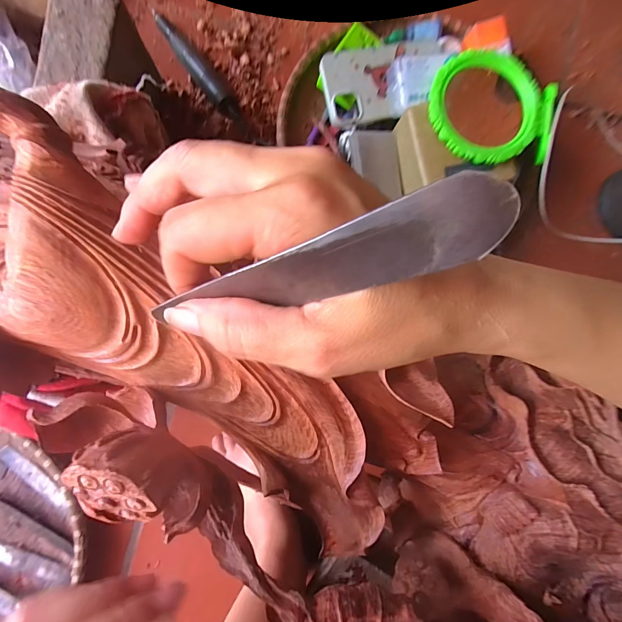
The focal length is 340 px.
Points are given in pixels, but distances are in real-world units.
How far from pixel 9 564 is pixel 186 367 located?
45.8cm

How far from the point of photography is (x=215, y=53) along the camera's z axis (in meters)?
0.443

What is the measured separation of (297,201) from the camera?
0.097 meters

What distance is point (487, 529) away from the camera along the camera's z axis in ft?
0.798

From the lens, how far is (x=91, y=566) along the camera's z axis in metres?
0.400

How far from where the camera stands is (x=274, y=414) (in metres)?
0.199

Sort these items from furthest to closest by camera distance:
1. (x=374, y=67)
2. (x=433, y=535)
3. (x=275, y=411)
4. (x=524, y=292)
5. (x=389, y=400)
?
1. (x=374, y=67)
2. (x=433, y=535)
3. (x=389, y=400)
4. (x=275, y=411)
5. (x=524, y=292)

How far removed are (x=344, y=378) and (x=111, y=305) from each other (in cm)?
13.4

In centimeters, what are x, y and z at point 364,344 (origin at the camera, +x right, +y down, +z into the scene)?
(1.7, 1.1, 11.1)

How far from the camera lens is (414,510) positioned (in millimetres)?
290

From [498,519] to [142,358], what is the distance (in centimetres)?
25.4

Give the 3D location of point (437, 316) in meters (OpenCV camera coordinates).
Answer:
(0.041, 0.002, 0.112)

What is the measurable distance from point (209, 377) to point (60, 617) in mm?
109

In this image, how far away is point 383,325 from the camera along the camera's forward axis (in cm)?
10.8

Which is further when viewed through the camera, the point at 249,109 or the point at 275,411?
the point at 249,109

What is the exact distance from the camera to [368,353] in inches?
4.46

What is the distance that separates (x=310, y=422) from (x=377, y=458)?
6.3 centimetres

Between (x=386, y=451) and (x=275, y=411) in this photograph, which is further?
(x=386, y=451)

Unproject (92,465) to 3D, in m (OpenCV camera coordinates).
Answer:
(-0.090, 0.064, 0.141)

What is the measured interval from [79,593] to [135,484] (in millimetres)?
53

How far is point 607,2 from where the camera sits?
465 mm

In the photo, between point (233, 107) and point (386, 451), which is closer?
point (386, 451)

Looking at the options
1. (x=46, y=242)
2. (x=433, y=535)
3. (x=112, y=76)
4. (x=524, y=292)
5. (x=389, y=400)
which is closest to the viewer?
(x=524, y=292)
